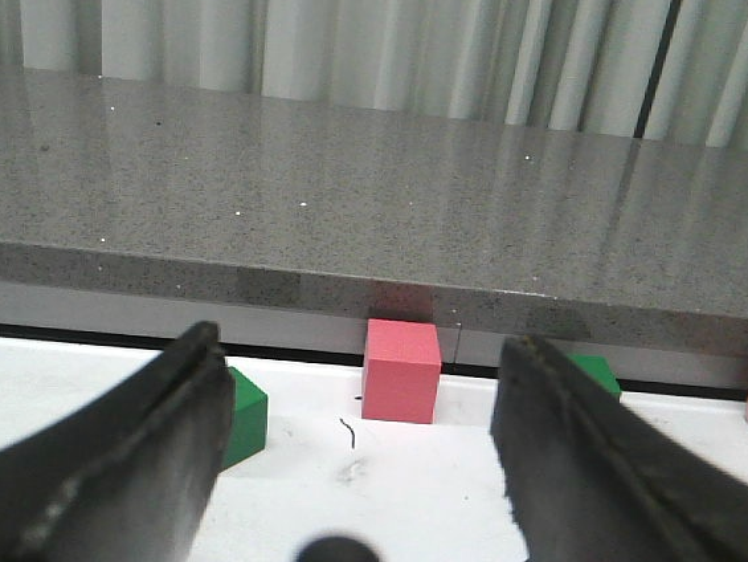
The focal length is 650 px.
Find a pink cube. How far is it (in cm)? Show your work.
Pixel: (401, 369)
Edges: (397, 420), (406, 321)
Span in pixels = √((406 − 397)² + (420 − 321)²) = 99 px
Physical span ≈ 8.3 cm
Distance = focal length × physical span ÷ span in pixels = 650 × 8.3 ÷ 99 = 54.5 cm
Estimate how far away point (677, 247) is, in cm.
71.9
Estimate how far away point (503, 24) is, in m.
1.133
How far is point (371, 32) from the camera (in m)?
1.115
